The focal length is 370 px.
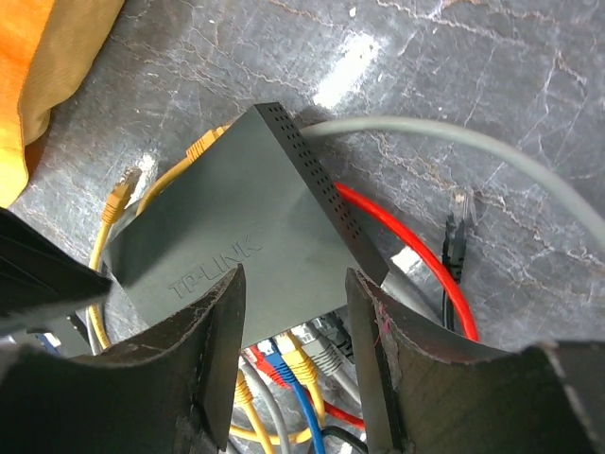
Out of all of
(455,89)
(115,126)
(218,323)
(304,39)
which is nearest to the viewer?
(218,323)

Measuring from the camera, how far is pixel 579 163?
0.489 ft

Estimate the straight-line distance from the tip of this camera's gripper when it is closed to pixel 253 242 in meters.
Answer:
0.045

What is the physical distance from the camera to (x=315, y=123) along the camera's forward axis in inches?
7.68

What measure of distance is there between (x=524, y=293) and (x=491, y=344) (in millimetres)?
32

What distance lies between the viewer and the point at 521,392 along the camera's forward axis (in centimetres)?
3.8

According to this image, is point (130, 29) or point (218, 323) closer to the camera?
point (218, 323)

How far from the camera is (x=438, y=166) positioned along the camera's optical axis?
0.569 feet

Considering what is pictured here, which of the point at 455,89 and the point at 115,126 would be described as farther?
the point at 115,126

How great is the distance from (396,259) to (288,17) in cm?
13.6

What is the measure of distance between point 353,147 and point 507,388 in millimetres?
160

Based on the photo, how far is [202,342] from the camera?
83 mm

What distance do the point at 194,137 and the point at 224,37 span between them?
0.062m

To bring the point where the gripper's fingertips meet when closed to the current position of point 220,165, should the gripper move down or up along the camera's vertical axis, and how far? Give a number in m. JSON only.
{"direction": "up", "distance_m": 0.051}

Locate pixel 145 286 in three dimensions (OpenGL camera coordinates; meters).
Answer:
(-0.099, -0.037, -0.235)

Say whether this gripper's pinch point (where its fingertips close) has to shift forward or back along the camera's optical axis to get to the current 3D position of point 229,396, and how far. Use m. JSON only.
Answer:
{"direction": "back", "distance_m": 0.038}

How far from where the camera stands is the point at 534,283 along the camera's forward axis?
0.168 meters

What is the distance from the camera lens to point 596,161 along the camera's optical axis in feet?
0.480

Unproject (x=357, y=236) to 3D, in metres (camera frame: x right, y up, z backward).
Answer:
(0.027, -0.004, -0.175)

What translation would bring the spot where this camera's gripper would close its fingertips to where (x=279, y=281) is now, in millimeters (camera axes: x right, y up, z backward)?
(-9, -6, -38)

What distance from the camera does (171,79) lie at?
22.9cm

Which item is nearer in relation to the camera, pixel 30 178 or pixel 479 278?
pixel 479 278

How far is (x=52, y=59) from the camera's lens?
21.7 cm

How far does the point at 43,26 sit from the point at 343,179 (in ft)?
0.558

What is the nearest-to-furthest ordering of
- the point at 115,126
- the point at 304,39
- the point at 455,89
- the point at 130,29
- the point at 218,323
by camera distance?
the point at 218,323
the point at 455,89
the point at 304,39
the point at 130,29
the point at 115,126

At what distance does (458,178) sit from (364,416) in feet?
0.373

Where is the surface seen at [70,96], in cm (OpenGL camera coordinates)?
(-17.3, 9.8, -27.4)
